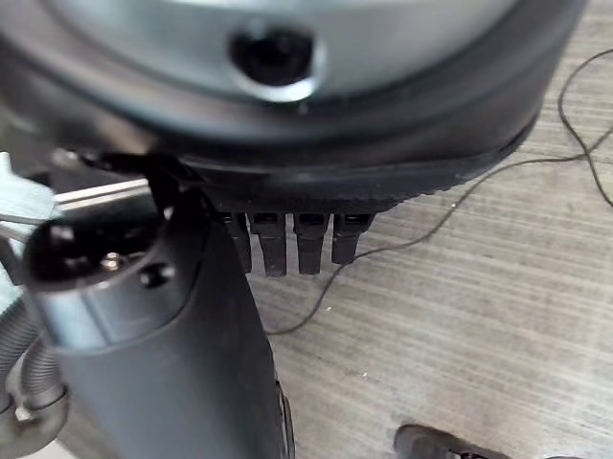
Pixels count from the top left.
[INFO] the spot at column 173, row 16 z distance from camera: 4.0 centimeters
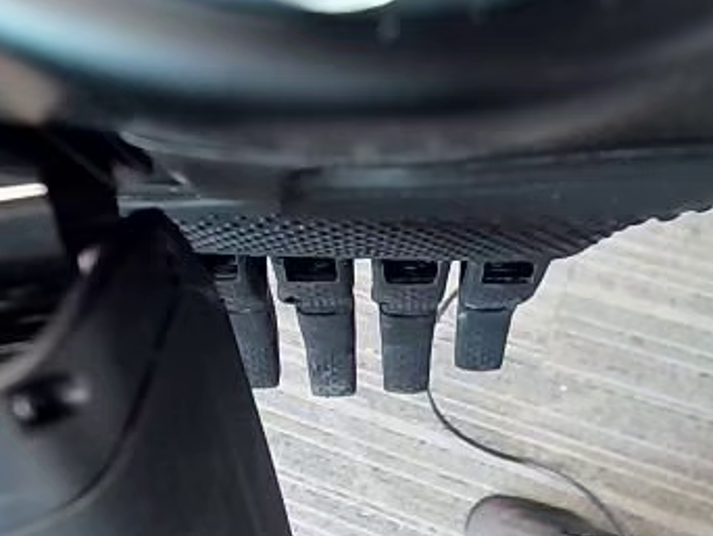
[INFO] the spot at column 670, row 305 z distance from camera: 58.3 centimeters
